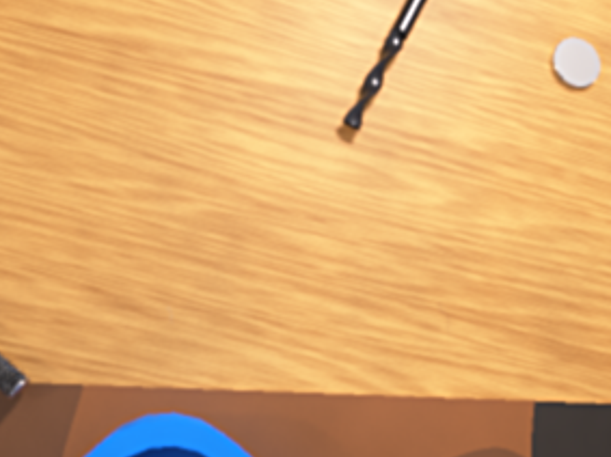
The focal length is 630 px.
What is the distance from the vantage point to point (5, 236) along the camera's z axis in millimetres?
183

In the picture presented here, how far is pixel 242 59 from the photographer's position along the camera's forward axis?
214mm

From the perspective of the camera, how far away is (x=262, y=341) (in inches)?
7.57

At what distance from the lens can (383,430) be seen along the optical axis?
192 millimetres

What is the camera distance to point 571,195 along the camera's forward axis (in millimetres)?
231

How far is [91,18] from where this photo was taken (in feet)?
0.676

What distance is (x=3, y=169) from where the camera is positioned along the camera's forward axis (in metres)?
0.188

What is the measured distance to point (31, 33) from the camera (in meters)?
0.200
